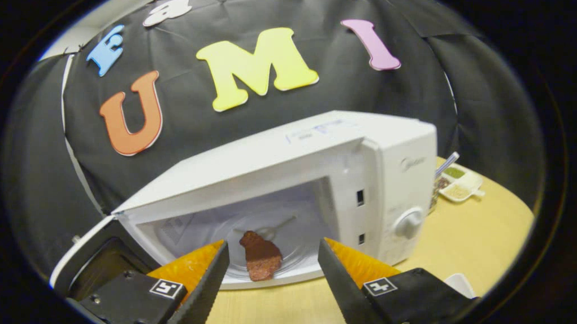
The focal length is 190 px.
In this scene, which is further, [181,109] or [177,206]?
[181,109]

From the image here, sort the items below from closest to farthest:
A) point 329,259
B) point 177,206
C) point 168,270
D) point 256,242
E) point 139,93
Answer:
1. point 168,270
2. point 329,259
3. point 177,206
4. point 256,242
5. point 139,93

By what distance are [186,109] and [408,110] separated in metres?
0.822

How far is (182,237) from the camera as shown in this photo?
260 mm

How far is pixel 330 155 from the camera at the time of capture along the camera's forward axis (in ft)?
0.520

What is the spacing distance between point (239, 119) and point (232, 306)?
561 millimetres

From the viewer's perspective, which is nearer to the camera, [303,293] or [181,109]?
[303,293]

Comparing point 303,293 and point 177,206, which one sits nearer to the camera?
point 177,206

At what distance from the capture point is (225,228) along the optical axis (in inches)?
14.70

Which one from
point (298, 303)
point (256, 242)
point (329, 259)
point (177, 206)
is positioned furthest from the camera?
point (256, 242)

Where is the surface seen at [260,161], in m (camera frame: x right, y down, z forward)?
(-0.028, -0.001, 0.180)

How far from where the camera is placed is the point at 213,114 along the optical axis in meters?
0.518

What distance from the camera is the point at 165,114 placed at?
1.505 ft

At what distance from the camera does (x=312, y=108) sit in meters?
0.566

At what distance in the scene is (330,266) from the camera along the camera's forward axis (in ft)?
0.341

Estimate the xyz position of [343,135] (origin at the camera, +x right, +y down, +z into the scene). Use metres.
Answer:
(0.060, -0.032, 0.187)

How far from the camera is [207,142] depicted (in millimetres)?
531

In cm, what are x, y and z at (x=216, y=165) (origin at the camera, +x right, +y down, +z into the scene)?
(-10.0, 0.4, 23.7)

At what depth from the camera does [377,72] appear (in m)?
0.544

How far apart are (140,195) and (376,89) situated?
75.0 cm

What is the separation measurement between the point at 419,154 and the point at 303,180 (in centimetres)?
11.4

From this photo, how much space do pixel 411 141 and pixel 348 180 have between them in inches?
3.02

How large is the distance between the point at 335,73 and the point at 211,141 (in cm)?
49.6
